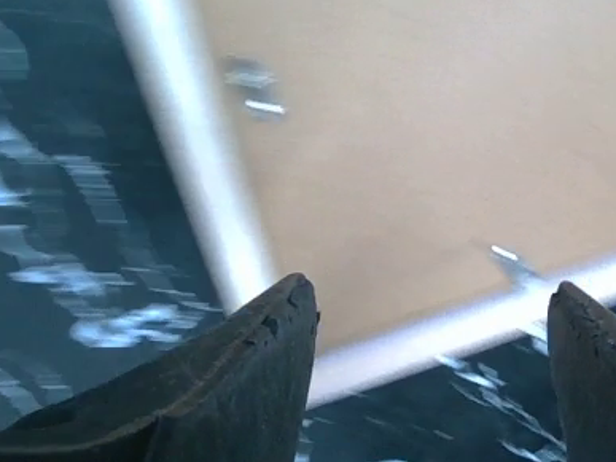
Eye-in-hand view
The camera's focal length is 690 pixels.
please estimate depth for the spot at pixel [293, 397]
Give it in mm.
Roughly 127 mm.
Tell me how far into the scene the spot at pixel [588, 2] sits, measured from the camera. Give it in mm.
Approximately 239 mm.
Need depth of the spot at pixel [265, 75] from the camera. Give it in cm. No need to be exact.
The camera is 24 cm from the spot at pixel [265, 75].
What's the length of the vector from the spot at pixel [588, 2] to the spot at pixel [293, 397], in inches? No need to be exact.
I get 8 in.
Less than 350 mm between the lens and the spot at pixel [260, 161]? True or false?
True
